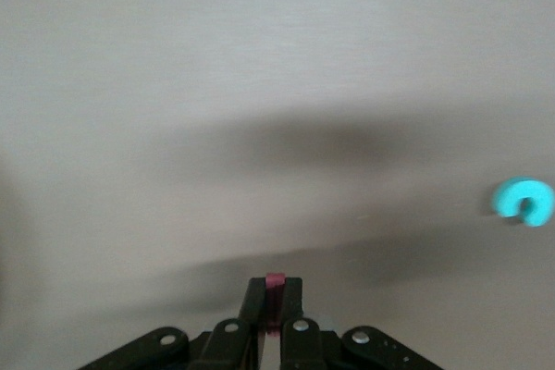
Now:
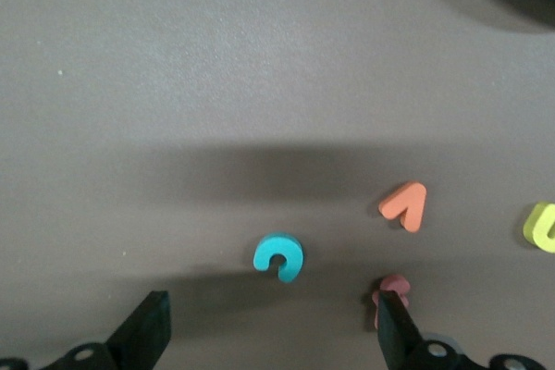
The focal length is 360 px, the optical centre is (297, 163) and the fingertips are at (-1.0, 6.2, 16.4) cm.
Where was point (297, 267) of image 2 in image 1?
[551, 208]
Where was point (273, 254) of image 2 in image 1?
[522, 198]
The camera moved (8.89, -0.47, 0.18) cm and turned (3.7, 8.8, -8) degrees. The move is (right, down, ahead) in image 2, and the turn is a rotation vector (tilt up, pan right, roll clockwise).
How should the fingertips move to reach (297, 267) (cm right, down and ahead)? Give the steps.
Match in image 1: (551, 208)
Lens distortion: small
With the camera's turn undone = (551, 208) rotated by (-3.7, -8.8, 8) degrees = (469, 256)
Shift in x = 469 - 297 = 172 px
Pixels from centre = 469 - 297 = 172 px
Depth = (focal length * move right - pixels from centre * move ahead) / shift = (360 * 8.89 - 172 * 0.18) / 172 = (3200.4 - 30.96) / 172 = 3169.44 / 172 = 18.4 cm
Right of the camera = (x - centre x) * depth / focal length = (297 - 297) * 18.4 / 360 = 0.0 cm
Down from the camera = (y - centre y) * depth / focal length = (267 - 163) * 18.4 / 360 = 5.3 cm
From the fingertips = (right, down, depth) - fingertips = (0.0, 5.3, 18.4) - (-1.0, 6.2, 16.4) = (1.0, -0.9, 2.0) cm
Is that point where the fingertips would close? no
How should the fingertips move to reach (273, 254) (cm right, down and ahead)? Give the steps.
Match in image 1: (522, 198)
Lens distortion: small
With the camera's turn undone = (522, 198) rotated by (-3.7, -8.8, 8) degrees = (445, 243)
Shift in x = 445 - 273 = 172 px
Pixels from centre = 445 - 297 = 148 px
Depth = (focal length * move right - pixels from centre * move ahead) / shift = (360 * 8.89 - 148 * 0.18) / 172 = (3200.4 - 26.64) / 172 = 3173.76 / 172 = 18.5 cm
Right of the camera = (x - centre x) * depth / focal length = (273 - 297) * 18.5 / 360 = -1.2 cm
Down from the camera = (y - centre y) * depth / focal length = (254 - 163) * 18.5 / 360 = 4.7 cm
From the fingertips = (right, down, depth) - fingertips = (-1.2, 4.7, 18.5) - (-1.0, 6.2, 16.4) = (-0.2, -1.5, 2.1) cm
Is that point where the fingertips would close? no
